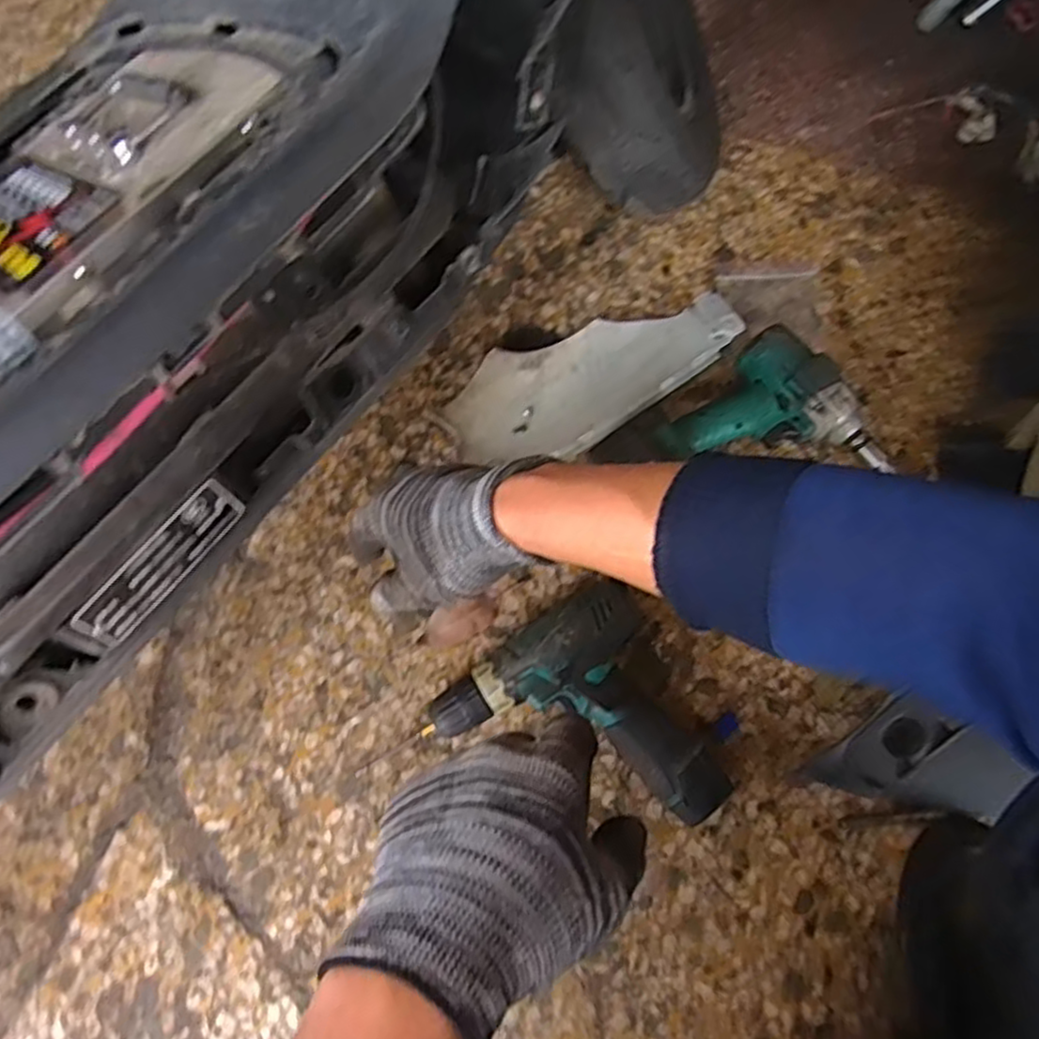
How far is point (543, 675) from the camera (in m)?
0.545
